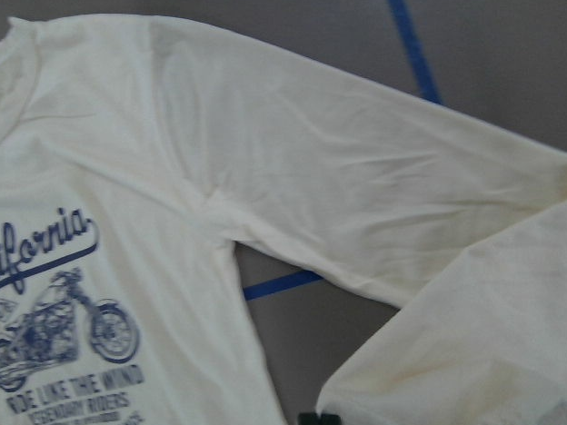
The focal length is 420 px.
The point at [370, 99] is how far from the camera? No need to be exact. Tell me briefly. The point at [370, 99] sits about 28 centimetres away.
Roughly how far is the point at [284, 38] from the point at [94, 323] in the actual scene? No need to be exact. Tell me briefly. Roughly 28 centimetres.
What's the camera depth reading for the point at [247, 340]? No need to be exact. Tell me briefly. The point at [247, 340] sits about 32 centimetres away.
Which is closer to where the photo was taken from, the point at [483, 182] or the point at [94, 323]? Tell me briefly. The point at [483, 182] is closer.
